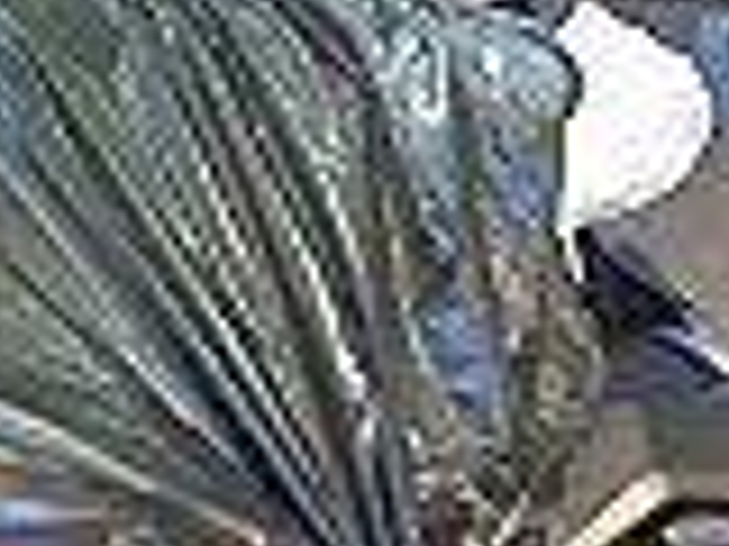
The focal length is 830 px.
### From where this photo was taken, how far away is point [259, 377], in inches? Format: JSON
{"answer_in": 5.5}

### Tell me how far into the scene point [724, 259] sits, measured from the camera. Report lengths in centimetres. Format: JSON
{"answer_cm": 58.3}

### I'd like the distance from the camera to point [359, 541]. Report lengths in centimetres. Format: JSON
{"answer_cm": 14.1}

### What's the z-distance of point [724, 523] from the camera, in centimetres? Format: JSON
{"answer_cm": 30.5}

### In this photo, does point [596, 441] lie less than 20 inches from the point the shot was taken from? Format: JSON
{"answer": true}

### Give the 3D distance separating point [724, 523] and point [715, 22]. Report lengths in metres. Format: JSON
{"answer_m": 0.421}

